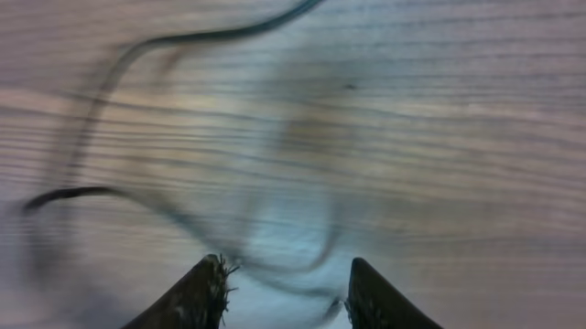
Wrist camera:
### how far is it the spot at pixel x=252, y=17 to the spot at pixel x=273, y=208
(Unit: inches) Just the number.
4.4

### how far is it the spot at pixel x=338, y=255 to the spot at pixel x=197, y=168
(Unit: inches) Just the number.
4.2

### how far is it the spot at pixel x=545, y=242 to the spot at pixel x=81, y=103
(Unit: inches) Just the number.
11.6

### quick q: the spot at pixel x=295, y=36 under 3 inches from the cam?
No

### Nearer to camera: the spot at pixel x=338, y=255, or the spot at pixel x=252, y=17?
spot at pixel x=252, y=17

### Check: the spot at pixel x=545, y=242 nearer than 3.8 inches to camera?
No

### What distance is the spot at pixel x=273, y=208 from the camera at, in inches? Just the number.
7.4

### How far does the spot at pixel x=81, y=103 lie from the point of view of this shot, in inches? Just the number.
7.1

